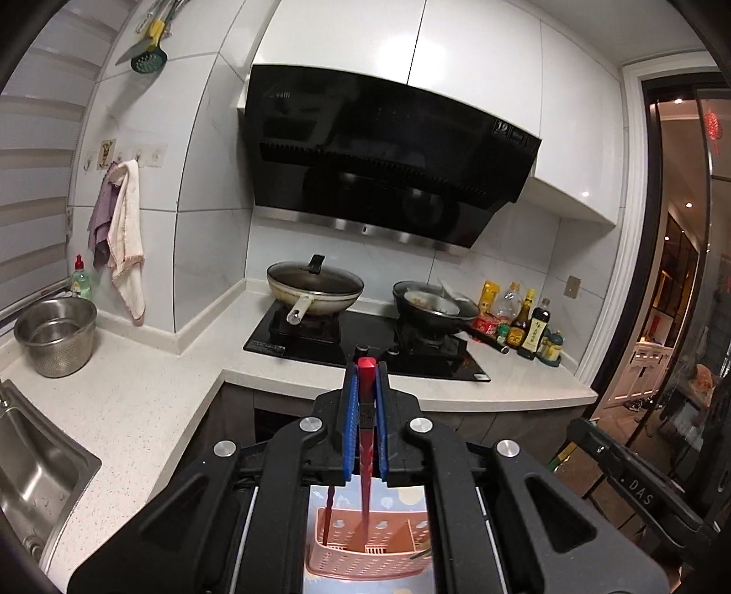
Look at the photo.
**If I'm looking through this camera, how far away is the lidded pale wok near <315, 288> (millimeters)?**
~822 millimeters

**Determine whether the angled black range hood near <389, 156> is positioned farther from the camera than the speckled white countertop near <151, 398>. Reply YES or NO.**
YES

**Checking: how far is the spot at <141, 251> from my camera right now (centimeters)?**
~49.8 centimeters

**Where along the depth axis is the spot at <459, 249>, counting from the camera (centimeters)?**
~112.3 centimeters

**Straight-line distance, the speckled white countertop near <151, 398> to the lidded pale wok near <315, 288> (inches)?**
~21.5 inches

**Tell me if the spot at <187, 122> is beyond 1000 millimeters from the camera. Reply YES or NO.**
NO

